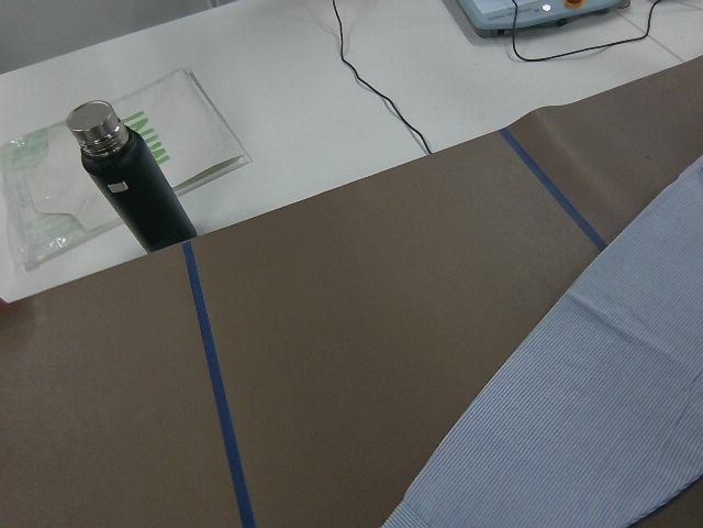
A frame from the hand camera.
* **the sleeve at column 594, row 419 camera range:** 42.4 centimetres
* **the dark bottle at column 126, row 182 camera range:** 58.6 centimetres
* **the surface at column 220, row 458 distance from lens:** 43.9 centimetres
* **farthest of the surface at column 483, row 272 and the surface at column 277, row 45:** The surface at column 277, row 45
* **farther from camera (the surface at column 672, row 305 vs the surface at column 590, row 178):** The surface at column 590, row 178
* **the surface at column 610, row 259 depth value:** 50.3 centimetres
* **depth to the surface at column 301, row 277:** 53.5 centimetres
